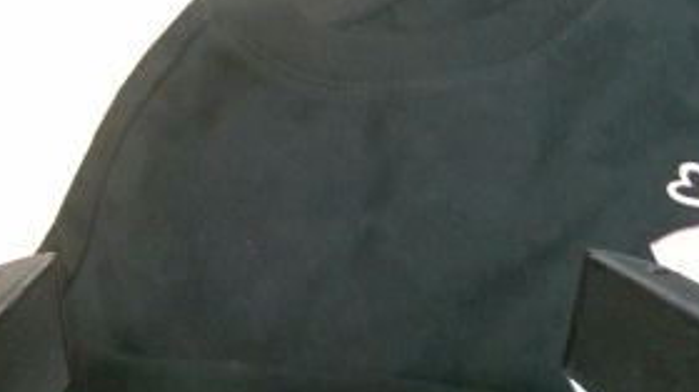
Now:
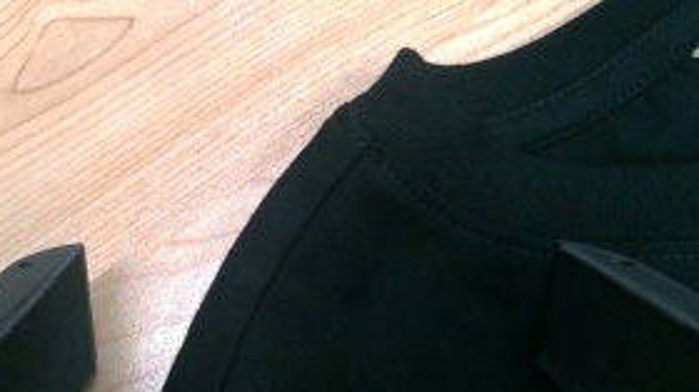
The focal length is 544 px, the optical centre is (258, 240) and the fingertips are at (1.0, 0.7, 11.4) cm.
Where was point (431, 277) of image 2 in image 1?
[261, 109]
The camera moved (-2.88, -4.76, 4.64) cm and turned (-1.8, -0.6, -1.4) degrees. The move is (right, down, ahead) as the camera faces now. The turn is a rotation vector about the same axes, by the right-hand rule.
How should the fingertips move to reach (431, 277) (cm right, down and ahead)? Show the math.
In image 1: (261, 109)
Lens distortion: small
Without the rotation = (261, 109) rotated by (1.8, 0.6, 1.4) degrees = (270, 91)
Shift in y = 91 - 277 = -186 px
Pixels from centre = 91 - 240 = -149 px
Depth = (focal length × move down - pixels from centre × move ahead) / shift = (544 × (-4.76) - (-149) × 4.64) / (-186) = (-2589.44 - (-691.36)) / (-186) = -1898.08 / (-186) = 10.2 cm
Right of the camera = (x - centre x) × depth / focal length = (431 - 258) × 10.2 / 544 = 3.2 cm
Down from the camera = (y - centre y) × depth / focal length = (277 - 240) × 10.2 / 544 = 0.7 cm
Offset = (right, down, depth) - fingertips = (3.2, 0.7, 10.2) - (1.0, 0.7, 11.4) = (2.2, 0.0, -1.2) cm
Would closing now pinch that exact spot? maybe
